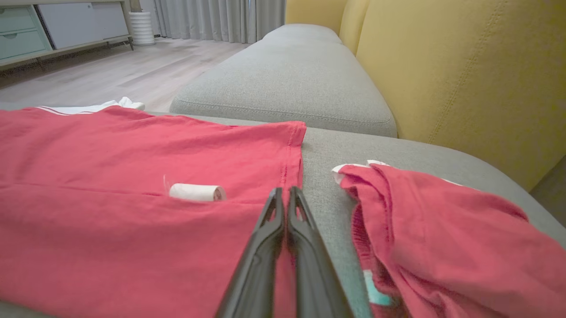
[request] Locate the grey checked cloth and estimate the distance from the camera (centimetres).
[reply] This image doesn't seem to have a grey checked cloth in it.
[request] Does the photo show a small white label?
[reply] Yes
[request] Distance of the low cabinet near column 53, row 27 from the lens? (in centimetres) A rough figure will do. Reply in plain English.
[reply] 160 cm from the camera.
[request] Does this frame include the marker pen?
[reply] No
